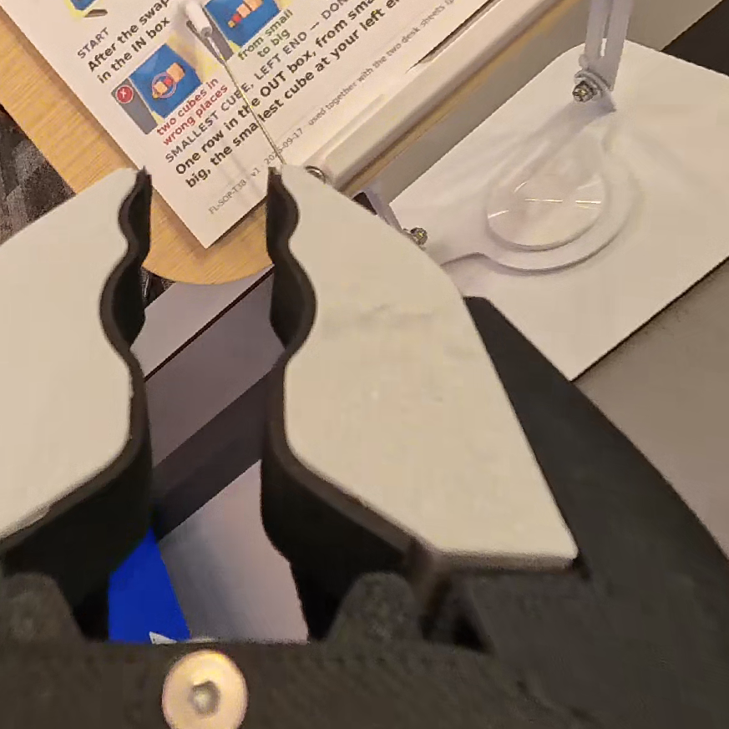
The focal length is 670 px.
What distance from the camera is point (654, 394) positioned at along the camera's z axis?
35.0 centimetres

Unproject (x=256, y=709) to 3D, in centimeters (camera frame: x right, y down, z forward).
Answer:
(-0.9, 2.4, 5.4)

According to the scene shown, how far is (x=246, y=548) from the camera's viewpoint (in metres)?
0.406

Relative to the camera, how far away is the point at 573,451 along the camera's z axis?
0.082m

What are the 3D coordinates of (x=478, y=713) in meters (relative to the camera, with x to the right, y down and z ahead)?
(0.007, 0.024, 0.057)

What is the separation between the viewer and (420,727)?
56 millimetres

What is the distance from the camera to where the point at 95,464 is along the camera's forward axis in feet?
0.226

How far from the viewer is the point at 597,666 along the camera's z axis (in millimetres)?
66

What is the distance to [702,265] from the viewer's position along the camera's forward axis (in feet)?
1.176

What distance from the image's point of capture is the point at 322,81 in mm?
249

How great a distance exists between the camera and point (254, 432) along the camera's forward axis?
435mm
